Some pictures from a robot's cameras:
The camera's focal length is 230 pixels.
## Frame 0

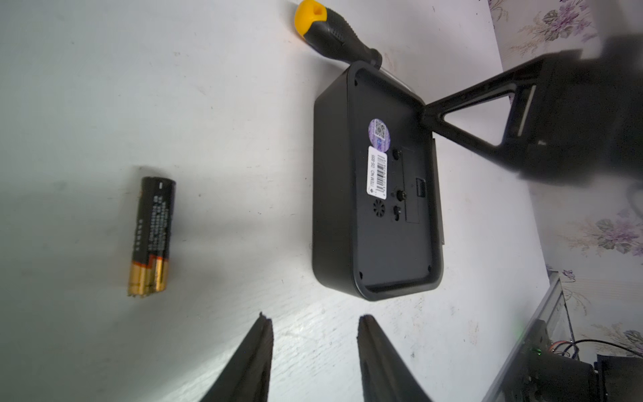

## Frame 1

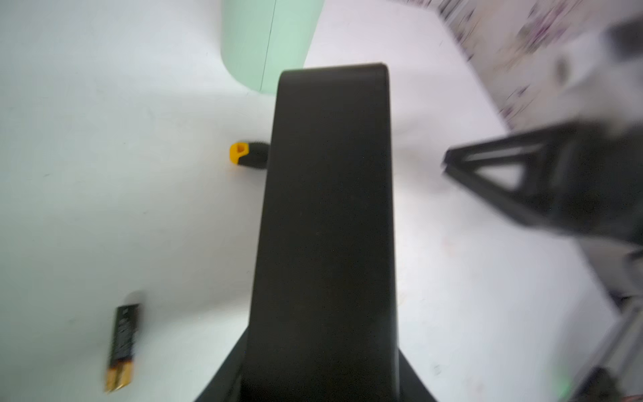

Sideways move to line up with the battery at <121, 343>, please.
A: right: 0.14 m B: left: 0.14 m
B
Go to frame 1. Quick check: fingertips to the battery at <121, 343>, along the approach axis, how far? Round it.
0.04 m
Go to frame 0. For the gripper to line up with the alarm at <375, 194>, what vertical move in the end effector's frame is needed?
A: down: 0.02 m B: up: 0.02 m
B
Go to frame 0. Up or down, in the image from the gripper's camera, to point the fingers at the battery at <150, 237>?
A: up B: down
A
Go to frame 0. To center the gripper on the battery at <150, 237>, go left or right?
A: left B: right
A
